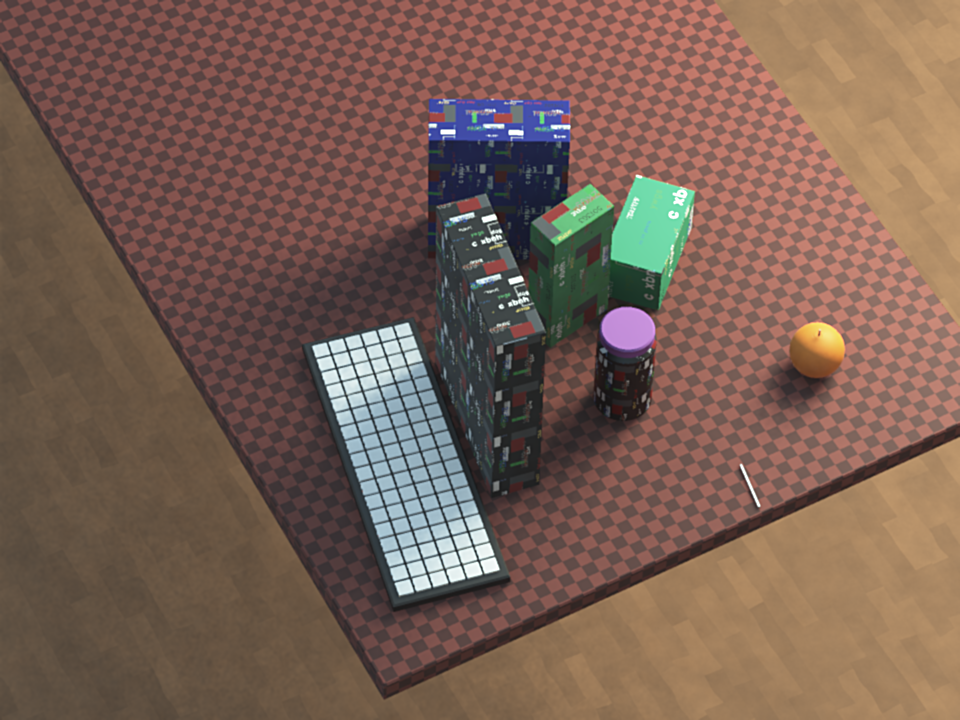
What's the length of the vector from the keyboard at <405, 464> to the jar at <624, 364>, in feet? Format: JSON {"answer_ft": 0.9}
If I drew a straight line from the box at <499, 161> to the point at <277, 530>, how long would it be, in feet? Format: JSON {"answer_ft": 3.3}
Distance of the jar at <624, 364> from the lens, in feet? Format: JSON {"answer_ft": 13.2}
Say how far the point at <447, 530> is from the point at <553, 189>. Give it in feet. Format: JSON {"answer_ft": 1.3}
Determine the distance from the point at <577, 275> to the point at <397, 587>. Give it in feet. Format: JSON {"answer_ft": 1.3}
